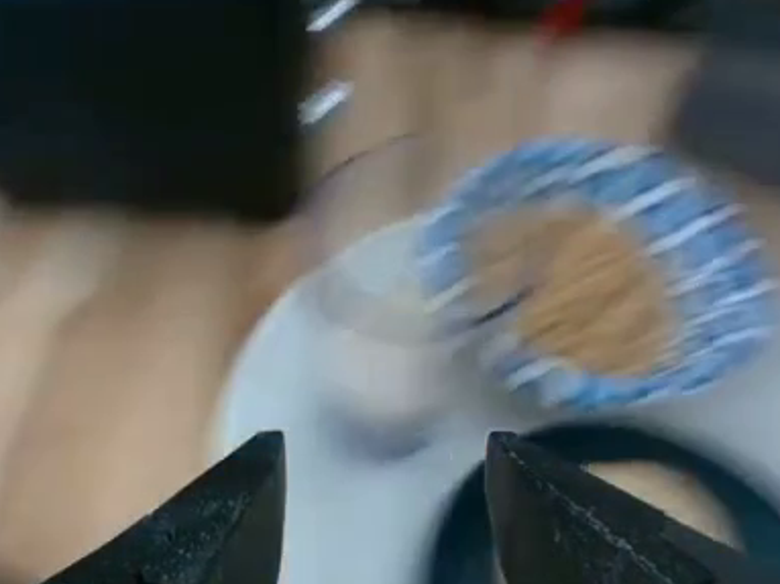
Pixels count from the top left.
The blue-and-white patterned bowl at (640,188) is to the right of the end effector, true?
Yes.
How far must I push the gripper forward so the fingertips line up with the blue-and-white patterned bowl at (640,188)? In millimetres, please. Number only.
315
